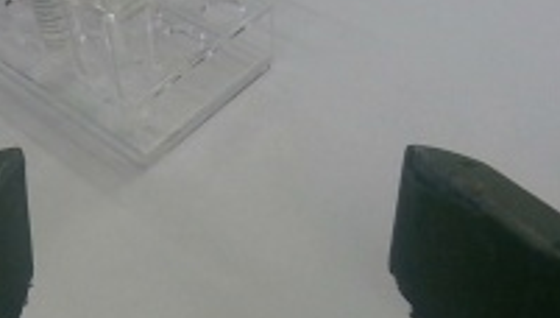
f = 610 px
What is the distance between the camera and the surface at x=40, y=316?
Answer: 190 millimeters
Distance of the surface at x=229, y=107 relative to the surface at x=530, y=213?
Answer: 186 millimeters
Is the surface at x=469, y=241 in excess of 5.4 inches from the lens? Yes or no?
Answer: no
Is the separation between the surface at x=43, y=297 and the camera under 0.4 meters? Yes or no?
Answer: yes
